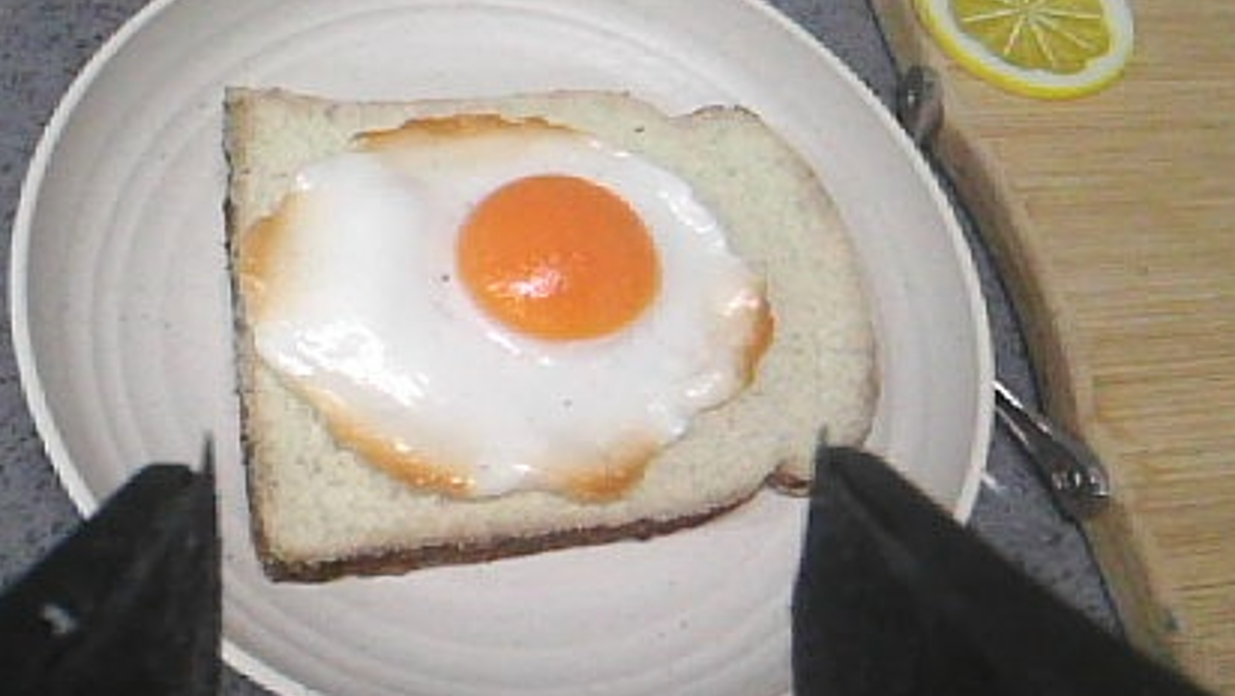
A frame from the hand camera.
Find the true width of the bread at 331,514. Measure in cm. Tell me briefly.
For the bread at 331,514, the width is 13.4 cm.
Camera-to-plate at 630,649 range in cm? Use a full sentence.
Along the camera's viewing axis, the plate at 630,649 is 27.9 cm out.
